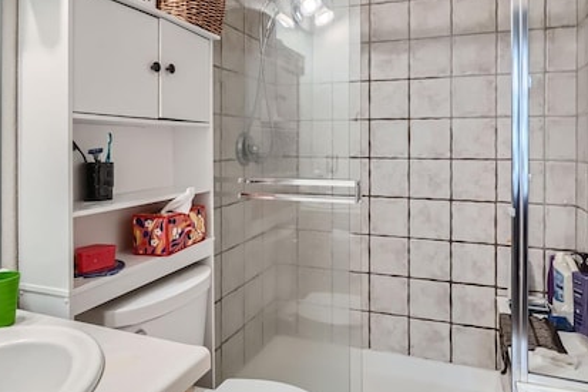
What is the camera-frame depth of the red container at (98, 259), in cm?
110.2
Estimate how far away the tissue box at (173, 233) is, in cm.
133.4
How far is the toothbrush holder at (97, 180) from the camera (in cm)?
115.9
